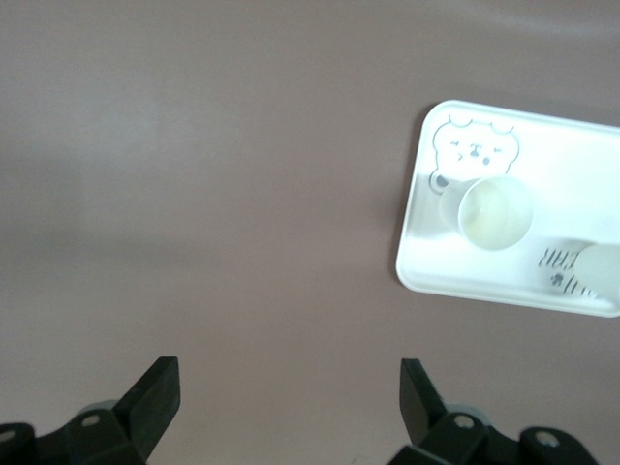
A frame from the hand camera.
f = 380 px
What's the move from fingertips to the cup @ [489, 210], per gripper axis?
In the tool frame, the cup @ [489, 210] is offset from the fingertips by 21.8 centimeters to the right, 6.8 centimeters up and 28.4 centimeters forward.
